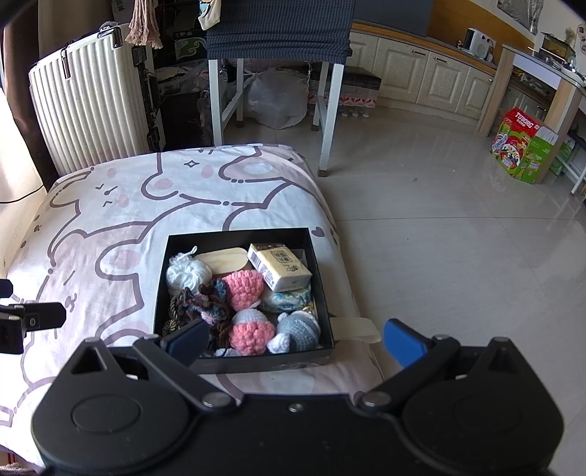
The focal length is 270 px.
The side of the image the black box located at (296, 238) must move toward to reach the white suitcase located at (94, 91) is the left.
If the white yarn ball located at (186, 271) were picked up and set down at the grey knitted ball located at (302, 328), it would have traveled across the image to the right.
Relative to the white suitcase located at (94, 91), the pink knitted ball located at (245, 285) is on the right in the image.
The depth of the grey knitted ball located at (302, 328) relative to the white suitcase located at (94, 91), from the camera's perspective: closer.
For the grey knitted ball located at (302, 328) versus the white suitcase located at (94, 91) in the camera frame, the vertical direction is down.
